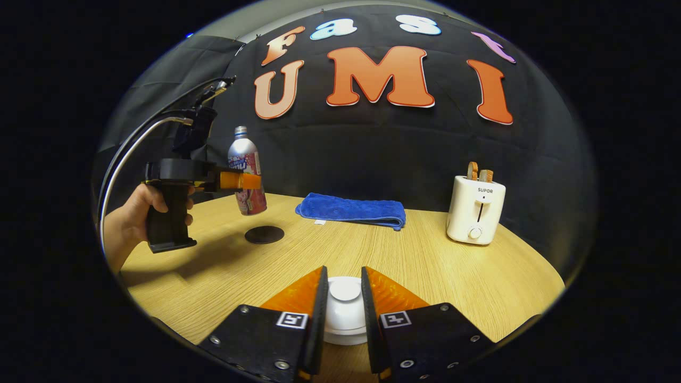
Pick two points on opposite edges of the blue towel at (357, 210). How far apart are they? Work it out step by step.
True size ≈ 33.3 cm
Edge pixels: (301, 202), (405, 217)
Size in the image = √((405 − 301)² + (217 − 202)²) = 105 px
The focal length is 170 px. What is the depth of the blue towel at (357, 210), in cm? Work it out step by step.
Distance = focal length × true size / size in the image = 170 × 33.3 / 105 = 53.9 cm
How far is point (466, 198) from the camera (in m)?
0.29
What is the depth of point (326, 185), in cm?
64.1
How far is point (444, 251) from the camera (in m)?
0.29
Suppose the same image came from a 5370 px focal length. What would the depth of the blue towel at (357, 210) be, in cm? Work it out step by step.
Distance = focal length × true size / size in the image = 5370 × 33.3 / 105 = 1703.1 cm
